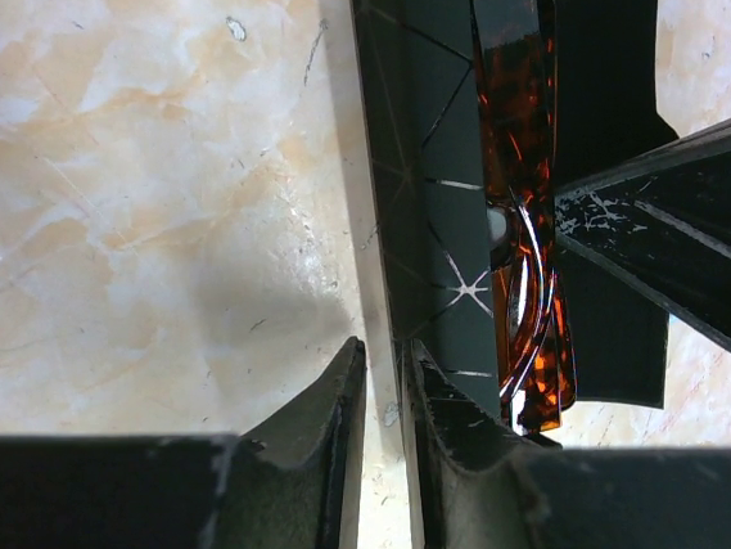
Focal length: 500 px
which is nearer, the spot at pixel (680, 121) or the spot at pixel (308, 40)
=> spot at pixel (308, 40)
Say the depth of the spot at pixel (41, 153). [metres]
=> 0.117
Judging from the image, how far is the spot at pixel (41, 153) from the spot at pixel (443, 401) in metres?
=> 0.106
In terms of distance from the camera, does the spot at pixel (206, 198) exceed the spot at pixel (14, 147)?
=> Yes
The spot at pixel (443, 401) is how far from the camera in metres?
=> 0.096
